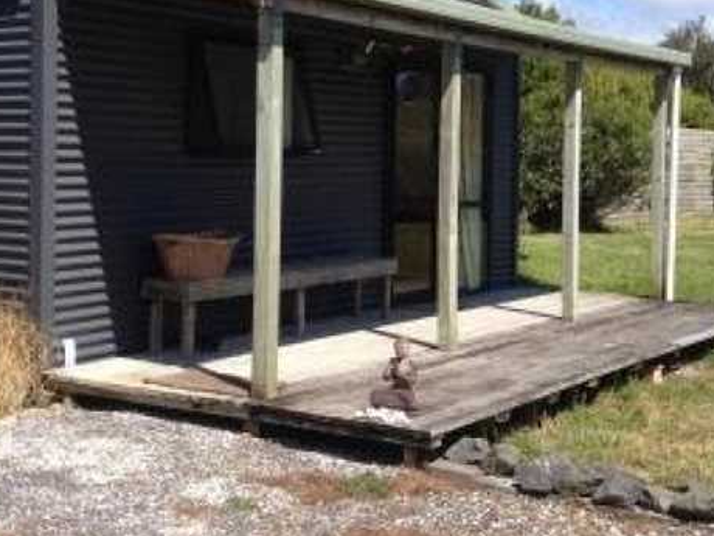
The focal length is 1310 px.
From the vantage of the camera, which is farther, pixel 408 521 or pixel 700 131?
pixel 700 131

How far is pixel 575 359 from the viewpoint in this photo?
27.6ft

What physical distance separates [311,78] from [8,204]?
9.94ft

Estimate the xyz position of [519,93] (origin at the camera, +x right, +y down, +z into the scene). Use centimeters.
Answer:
(161, -173, 1300)

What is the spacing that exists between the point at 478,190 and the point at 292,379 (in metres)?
5.17

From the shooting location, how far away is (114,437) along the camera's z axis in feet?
22.5

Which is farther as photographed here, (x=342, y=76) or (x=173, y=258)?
(x=342, y=76)

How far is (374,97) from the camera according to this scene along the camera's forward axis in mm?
10987

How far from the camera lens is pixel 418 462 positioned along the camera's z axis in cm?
634

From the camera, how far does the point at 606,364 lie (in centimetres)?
827

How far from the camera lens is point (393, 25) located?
309 inches

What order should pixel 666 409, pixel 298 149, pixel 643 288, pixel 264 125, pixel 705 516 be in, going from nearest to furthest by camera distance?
pixel 705 516 → pixel 264 125 → pixel 666 409 → pixel 298 149 → pixel 643 288

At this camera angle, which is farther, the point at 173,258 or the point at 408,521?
the point at 173,258

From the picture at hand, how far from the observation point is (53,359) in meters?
7.88

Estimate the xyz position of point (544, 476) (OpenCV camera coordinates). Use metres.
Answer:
(0.82, 0.91, 5.84)

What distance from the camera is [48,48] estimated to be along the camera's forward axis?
25.4 feet

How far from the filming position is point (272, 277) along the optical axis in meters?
6.79

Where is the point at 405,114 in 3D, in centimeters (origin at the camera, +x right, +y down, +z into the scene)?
(42, -133, 1132)

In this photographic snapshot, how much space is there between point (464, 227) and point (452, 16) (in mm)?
4178

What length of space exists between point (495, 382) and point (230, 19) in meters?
3.35

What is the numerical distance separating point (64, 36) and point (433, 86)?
4359 millimetres

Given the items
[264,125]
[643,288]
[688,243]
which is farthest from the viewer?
[688,243]

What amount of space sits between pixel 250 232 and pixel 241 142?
0.68 meters
